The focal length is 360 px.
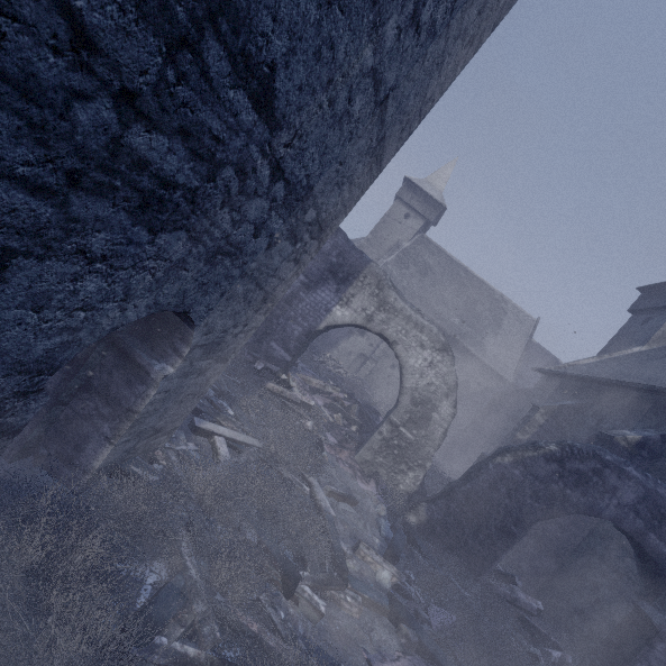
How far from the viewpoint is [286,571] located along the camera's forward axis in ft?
12.2

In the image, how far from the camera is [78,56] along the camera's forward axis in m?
1.02

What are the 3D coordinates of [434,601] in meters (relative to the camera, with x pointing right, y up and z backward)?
(1.55, -4.10, -5.36)

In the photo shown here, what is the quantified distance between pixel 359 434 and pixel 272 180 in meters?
9.50

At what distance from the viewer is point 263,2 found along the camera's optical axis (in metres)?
1.38

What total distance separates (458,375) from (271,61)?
27354 millimetres

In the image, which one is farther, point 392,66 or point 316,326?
point 316,326

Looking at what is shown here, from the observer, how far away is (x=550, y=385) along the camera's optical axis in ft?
56.2

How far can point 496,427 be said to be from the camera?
1844 centimetres

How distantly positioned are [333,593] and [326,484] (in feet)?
9.10

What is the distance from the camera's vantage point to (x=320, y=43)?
1.79 meters

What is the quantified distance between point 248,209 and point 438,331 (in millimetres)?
7523

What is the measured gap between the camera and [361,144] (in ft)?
9.91

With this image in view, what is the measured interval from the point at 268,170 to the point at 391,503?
291 inches

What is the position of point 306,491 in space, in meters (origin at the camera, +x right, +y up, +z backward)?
(-0.43, -2.53, -5.68)

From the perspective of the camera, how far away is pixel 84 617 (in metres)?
2.08

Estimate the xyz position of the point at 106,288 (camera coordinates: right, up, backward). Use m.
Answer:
(-1.06, 0.21, -1.70)

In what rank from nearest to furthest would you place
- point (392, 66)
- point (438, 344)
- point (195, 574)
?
point (392, 66) → point (195, 574) → point (438, 344)

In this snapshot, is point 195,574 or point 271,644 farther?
point 271,644

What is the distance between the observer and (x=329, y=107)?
7.35ft

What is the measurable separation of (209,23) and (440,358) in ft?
27.5

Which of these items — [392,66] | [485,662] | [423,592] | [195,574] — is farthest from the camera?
[423,592]

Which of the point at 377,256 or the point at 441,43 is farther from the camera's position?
the point at 377,256
